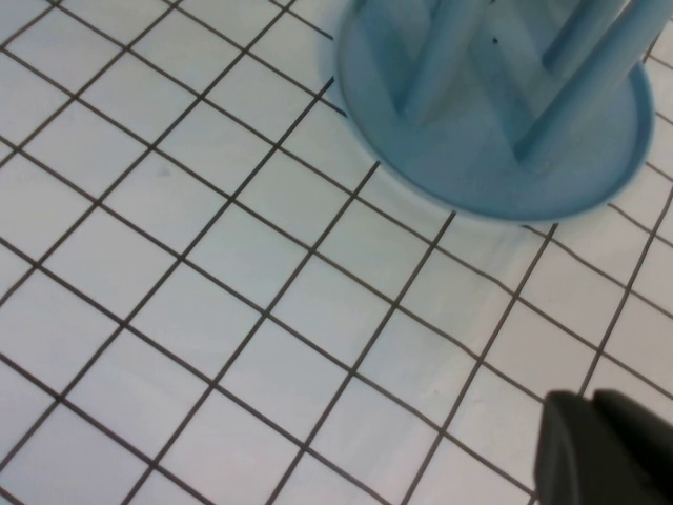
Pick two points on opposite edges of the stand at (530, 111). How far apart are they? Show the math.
Real size ≈ 18.3 cm
Edge pixels: (346, 111), (654, 111)
Apparent size = 654 − 346 = 308 px
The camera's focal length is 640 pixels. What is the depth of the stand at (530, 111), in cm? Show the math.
Distance from the camera = focal length × real size / apparent size = 640 × 18.3 / 308 = 38.0 cm
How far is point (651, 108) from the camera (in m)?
0.376
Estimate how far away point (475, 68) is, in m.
0.376
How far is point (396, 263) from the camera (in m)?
0.320
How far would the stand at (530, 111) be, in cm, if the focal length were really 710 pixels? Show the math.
Distance from the camera = focal length × real size / apparent size = 710 × 18.3 / 308 = 42.2 cm
